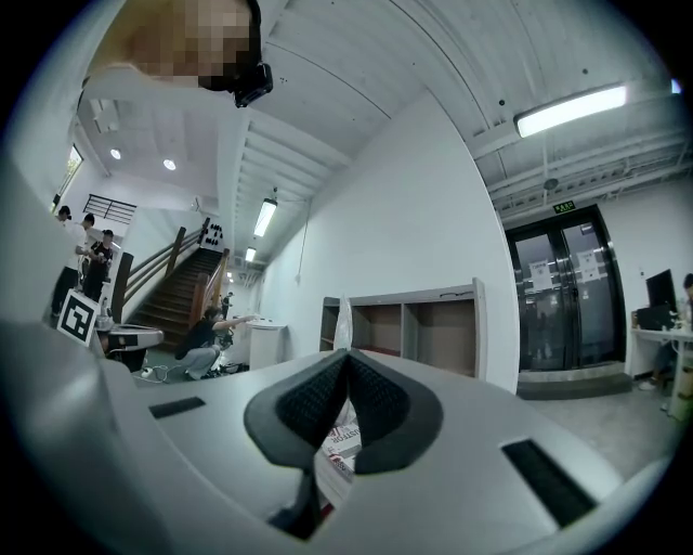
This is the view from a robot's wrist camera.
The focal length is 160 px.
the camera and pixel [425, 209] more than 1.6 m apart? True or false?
False.
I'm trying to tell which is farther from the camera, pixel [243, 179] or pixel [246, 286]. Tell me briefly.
Pixel [246, 286] is farther.
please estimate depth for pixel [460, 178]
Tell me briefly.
Depth: 0.6 m.
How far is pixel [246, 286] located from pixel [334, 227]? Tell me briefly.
Around 4.8 m, point to point.
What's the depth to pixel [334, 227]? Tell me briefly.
Pixel [334, 227] sits about 1.5 m away.
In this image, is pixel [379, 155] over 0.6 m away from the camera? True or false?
True.
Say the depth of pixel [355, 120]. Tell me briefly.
I'd say 1.2 m.
